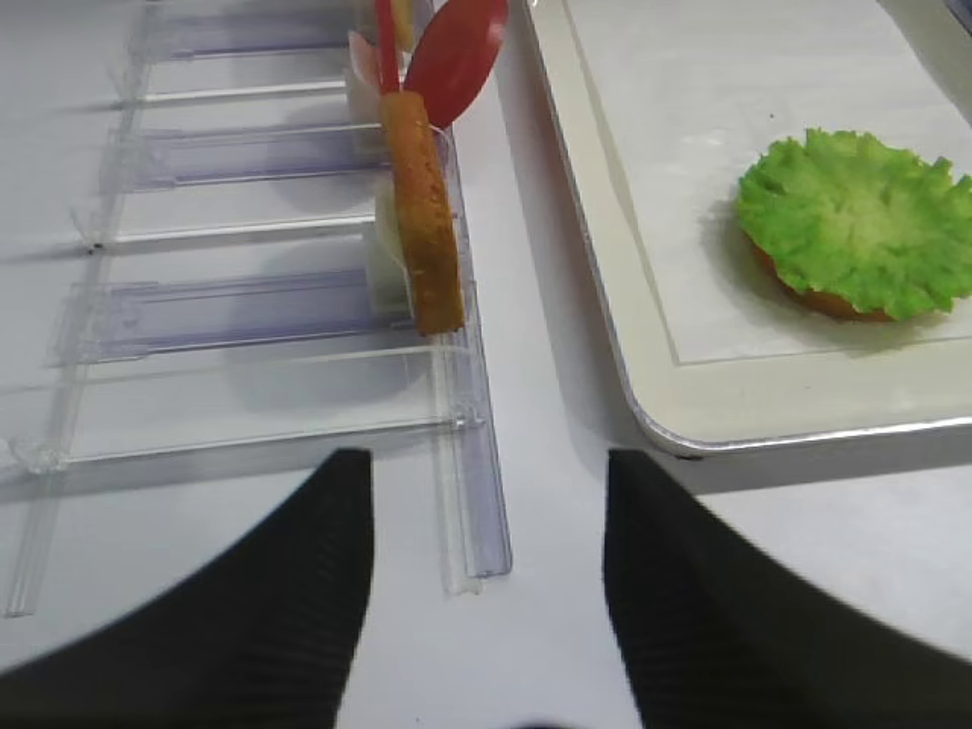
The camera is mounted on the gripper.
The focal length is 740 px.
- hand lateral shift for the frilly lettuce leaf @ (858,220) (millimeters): right: 176
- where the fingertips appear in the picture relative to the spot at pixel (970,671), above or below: above
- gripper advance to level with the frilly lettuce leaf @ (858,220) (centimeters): 24
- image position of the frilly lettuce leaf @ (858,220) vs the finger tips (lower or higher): higher
